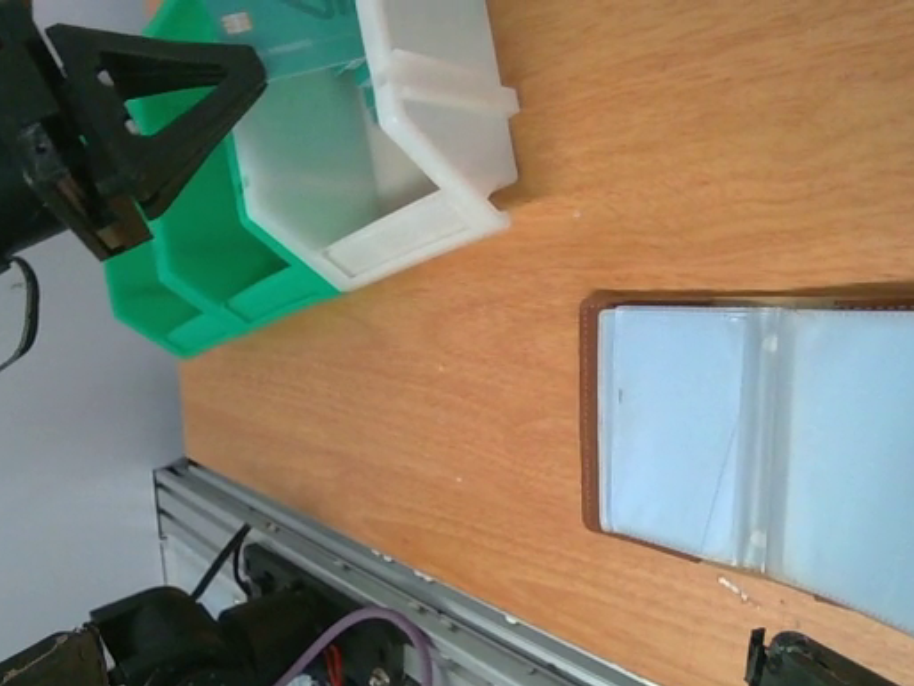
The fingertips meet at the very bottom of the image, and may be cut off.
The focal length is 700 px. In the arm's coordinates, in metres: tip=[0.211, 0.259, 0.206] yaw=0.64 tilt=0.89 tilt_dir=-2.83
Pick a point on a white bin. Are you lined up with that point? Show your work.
White bin: at (368, 199)
Going straight down, the gripper lands at: (883, 457)
Gap right in the image ~ -0.263 m
Gap up in the image ~ 0.095 m
Image right, in the arm's axes = (cos(yaw), sin(yaw)) = (cos(0.64), sin(0.64)) = (0.802, 0.597)
Image up, in the arm's axes = (-sin(yaw), cos(yaw)) = (-0.597, 0.802)
Move = gap right * image right + gap up * image up = -0.263 * (0.802, 0.597) + 0.095 * (-0.597, 0.802) = (-0.268, -0.081) m
Target = tip + move = (0.211, 0.259) + (-0.268, -0.081) = (-0.057, 0.178) m
Length of the move = sqrt((-0.268)**2 + (-0.081)**2) = 0.280 m
Lined up (within 0.02 m)? 0.280 >= 0.02, so no
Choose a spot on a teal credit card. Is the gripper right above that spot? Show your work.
Teal credit card: at (303, 36)
Going straight down, the gripper lands at: (883, 457)
Gap right in the image ~ -0.222 m
Gap up in the image ~ 0.158 m
Image right, in the arm's axes = (cos(yaw), sin(yaw)) = (cos(0.64), sin(0.64)) = (0.802, 0.597)
Image up, in the arm's axes = (-sin(yaw), cos(yaw)) = (-0.597, 0.802)
Move = gap right * image right + gap up * image up = -0.222 * (0.802, 0.597) + 0.158 * (-0.597, 0.802) = (-0.272, -0.006) m
Target = tip + move = (0.211, 0.259) + (-0.272, -0.006) = (-0.061, 0.253) m
Length of the move = sqrt((-0.272)**2 + (-0.006)**2) = 0.272 m
Lined up (within 0.02 m)? 0.272 >= 0.02, so no
